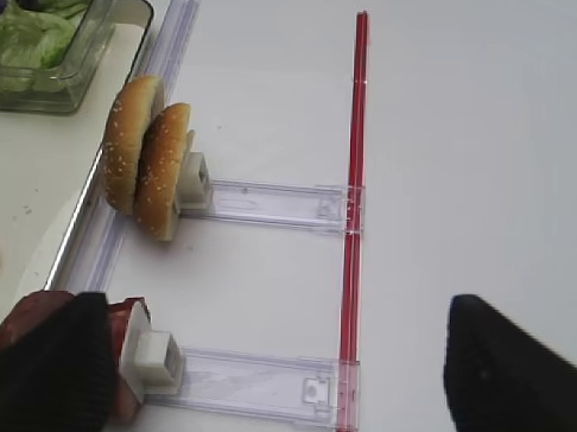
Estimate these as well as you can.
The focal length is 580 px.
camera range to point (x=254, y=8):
54.4 centimetres
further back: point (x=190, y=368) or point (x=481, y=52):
point (x=481, y=52)
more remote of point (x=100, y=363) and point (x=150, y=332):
point (x=150, y=332)
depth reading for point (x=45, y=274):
38.3 centimetres
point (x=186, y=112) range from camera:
36.2 centimetres
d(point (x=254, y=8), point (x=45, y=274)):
31.3 centimetres
